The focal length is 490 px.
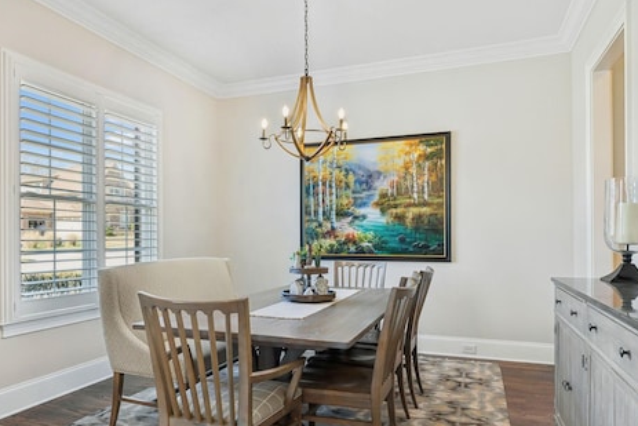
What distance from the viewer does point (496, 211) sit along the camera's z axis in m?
4.71

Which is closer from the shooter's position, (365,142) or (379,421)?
(379,421)

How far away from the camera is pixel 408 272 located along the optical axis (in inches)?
194

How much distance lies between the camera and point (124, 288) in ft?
9.96

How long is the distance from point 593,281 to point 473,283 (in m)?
2.38

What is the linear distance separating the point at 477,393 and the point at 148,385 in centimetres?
249

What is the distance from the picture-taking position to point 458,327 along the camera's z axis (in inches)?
188

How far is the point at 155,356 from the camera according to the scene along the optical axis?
1.94 meters

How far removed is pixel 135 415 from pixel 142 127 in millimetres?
2521

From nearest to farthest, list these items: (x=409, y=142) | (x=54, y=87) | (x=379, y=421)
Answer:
(x=379, y=421)
(x=54, y=87)
(x=409, y=142)

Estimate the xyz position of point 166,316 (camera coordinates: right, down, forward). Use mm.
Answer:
(-603, 408, 1887)

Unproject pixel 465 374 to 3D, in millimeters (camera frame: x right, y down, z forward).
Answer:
(1192, 1328, 4093)

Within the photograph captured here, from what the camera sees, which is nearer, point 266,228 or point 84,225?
point 84,225

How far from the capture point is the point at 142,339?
2.91 metres

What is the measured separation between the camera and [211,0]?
11.9 feet

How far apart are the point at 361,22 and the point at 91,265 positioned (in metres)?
2.89

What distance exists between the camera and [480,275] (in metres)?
4.73

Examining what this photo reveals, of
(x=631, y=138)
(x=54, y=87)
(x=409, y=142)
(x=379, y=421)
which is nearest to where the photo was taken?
(x=379, y=421)

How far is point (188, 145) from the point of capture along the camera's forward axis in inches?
202

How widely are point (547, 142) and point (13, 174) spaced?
431 centimetres

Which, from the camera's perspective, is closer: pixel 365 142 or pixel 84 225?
pixel 84 225

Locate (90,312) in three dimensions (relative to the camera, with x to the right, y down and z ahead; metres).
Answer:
(-1.81, 0.78, 3.74)

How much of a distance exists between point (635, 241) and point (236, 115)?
4.28 meters
